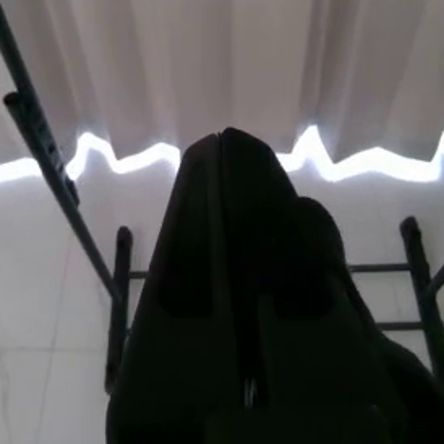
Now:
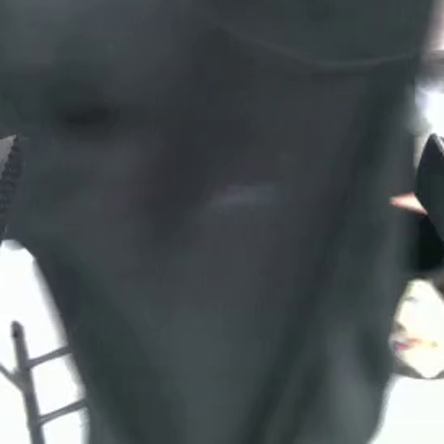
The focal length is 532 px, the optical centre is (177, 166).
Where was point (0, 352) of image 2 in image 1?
[101, 253]
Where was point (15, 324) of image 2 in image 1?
[124, 227]
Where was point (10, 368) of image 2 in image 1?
[105, 272]
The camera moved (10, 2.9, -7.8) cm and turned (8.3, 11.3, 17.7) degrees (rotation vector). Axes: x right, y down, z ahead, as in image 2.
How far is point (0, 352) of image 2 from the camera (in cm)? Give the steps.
Match in image 1: (101, 253)
Lens distortion: small
Without the rotation = (101, 253) rotated by (-8.3, -11.3, -17.7) degrees = (32, 377)
Disparity in x = 32 - 0 = 32 px
Pixels from centre = 32 - 177 = -145 px
Depth = (focal length * move right - pixels from centre * move ahead) / disparity = (532 * 10 - (-145) * (-7.8)) / 32 = (5320 - 1131) / 32 = 4189 / 32 = 130.9 cm
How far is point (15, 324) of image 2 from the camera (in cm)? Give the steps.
Match in image 1: (124, 227)
Lens distortion: small
Without the rotation = (124, 227) rotated by (-8.3, -11.3, -17.7) degrees = (48, 341)
Disparity in x = 48 - 15 = 33 px
Pixels from centre = 48 - 177 = -129 px
Depth = (focal length * move right - pixels from centre * move ahead) / disparity = (532 * 10 - (-129) * (-7.8)) / 33 = (5320 - 1006.2) / 33 = 4313.8 / 33 = 130.7 cm
